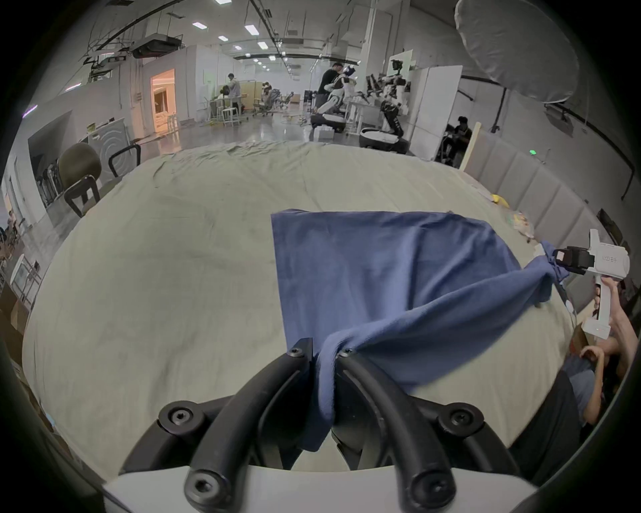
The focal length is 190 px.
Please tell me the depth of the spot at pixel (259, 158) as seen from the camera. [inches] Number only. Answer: 22.8
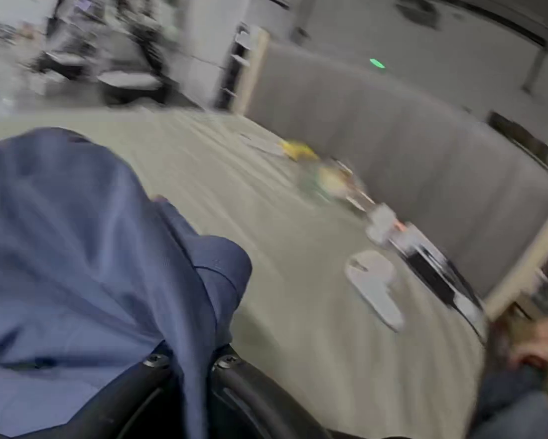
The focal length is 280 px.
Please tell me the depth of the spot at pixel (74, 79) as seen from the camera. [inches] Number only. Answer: 106.8
